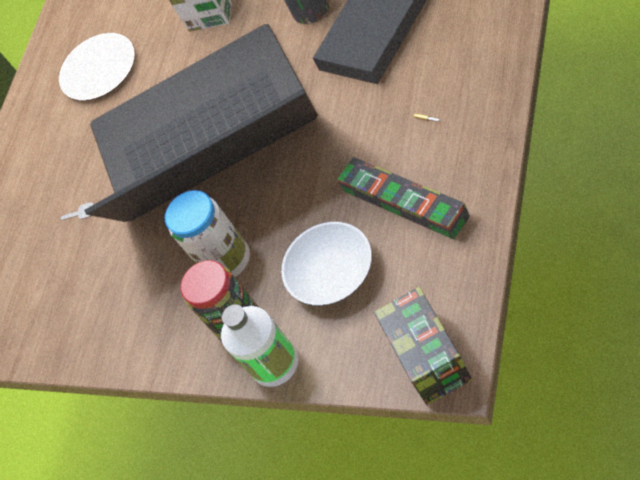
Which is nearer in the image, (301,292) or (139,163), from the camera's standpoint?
(301,292)

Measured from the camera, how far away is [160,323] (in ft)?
5.370

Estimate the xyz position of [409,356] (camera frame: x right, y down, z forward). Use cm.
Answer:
(11.1, 14.4, 139.2)

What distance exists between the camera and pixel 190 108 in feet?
5.974

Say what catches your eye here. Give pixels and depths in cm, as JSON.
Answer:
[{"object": "plate", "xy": [96, 66], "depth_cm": 195.9}]

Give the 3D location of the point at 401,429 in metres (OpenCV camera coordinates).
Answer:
(0.160, 0.372, 2.205)

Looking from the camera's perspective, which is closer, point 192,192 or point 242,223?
point 192,192

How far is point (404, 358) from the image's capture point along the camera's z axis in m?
1.393

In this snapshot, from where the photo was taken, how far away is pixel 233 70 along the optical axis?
1833 mm

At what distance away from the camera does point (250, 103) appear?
1.782 m

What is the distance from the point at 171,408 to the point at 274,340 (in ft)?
3.315

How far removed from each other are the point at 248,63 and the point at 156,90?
165mm

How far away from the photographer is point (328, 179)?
1670 millimetres

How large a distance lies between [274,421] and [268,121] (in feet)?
2.984

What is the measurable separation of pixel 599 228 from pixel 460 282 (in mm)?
870

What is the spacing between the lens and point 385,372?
1.476 meters

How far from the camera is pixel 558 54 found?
8.347ft

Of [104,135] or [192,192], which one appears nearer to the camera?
[192,192]
